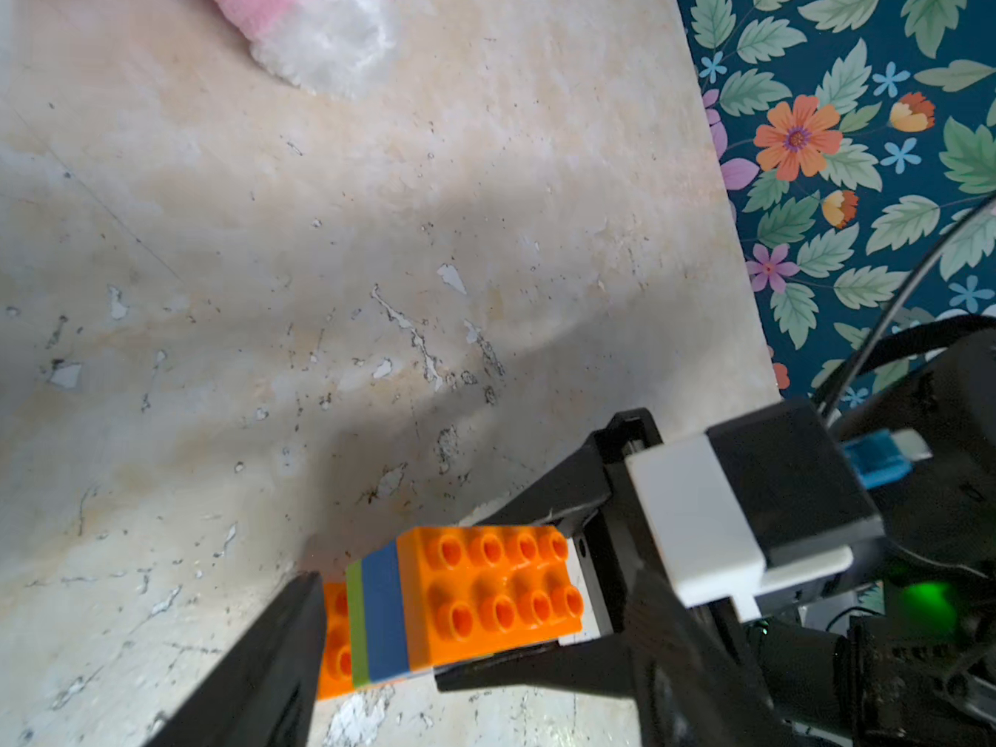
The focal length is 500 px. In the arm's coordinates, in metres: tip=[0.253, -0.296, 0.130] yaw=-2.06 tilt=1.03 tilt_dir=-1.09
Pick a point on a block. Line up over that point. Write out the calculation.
Block: at (377, 606)
Spot straight below the gripper: (258, 551)
Error right in the image ≈ 0.004 m
Error up in the image ≈ -0.008 m
Image right, in the arm's axes = (cos(yaw), sin(yaw)) = (cos(-2.06), sin(-2.06)) = (-0.470, -0.883)
Image up, in the arm's axes = (-sin(yaw), cos(yaw)) = (0.883, -0.470)
Move = error right × image right + error up × image up = 0.004 × (-0.470, -0.883) + (-0.008) × (0.883, -0.470) = (-0.009, 0.000) m
New position = tip + move = (0.253, -0.296) + (-0.009, 0.000) = (0.244, -0.296) m
Length of the move = √((-0.009)² + 0.000²) = 0.009 m
Lined up to begin with (within 0.02 m)? 0.009 < 0.02, so yes
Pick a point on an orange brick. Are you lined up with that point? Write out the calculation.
Orange brick: at (490, 595)
Spot straight below the gripper: (258, 551)
Error right in the image ≈ 0.024 m
Error up in the image ≈ -0.005 m
Image right, in the arm's axes = (cos(yaw), sin(yaw)) = (cos(-2.06), sin(-2.06)) = (-0.470, -0.883)
Image up, in the arm's axes = (-sin(yaw), cos(yaw)) = (0.883, -0.470)
Move = error right × image right + error up × image up = 0.024 × (-0.470, -0.883) + (-0.005) × (0.883, -0.470) = (-0.016, -0.019) m
New position = tip + move = (0.253, -0.296) + (-0.016, -0.019) = (0.237, -0.315) m
Length of the move = √((-0.016)² + (-0.019)²) = 0.025 m
Lined up (within 0.02 m)? 0.025 ≥ 0.02, so no
